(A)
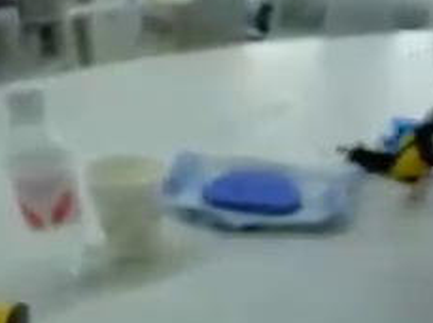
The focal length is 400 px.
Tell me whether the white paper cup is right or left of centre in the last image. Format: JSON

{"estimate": "left"}

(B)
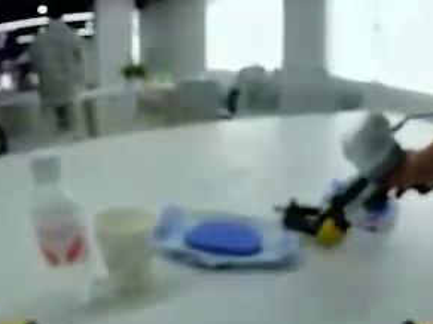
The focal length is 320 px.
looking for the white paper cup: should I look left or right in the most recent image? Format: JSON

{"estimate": "left"}

